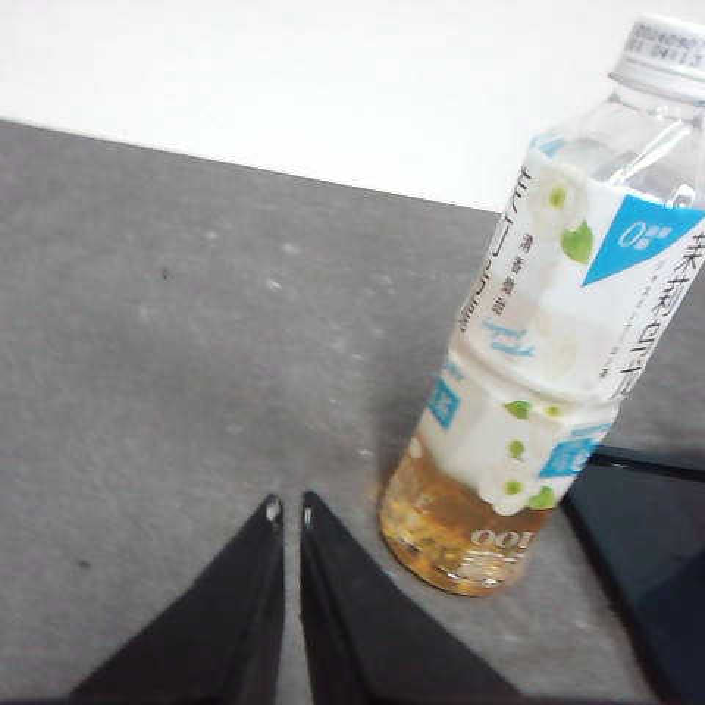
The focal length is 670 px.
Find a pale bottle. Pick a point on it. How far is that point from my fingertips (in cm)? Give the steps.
Where the fingertips would meet: at (298, 513), depth: about 12.3 cm
Pale bottle: at (551, 323), depth: about 20.8 cm
Ahead = object depth - fingertip depth = 20.8 - 12.3 = 8.5 cm
Right of the fingertips: about 8.0 cm
Down from the fingertips: about -3.9 cm
Straight-line distance = sqrt(ahead^2 + right^2 + down^2) = sqrt(8.5^2 + 8.0^2 + (-3.9)^2) = 12.3 cm
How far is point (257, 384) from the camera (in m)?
0.375
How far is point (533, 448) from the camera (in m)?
0.225
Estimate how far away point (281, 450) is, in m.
0.333
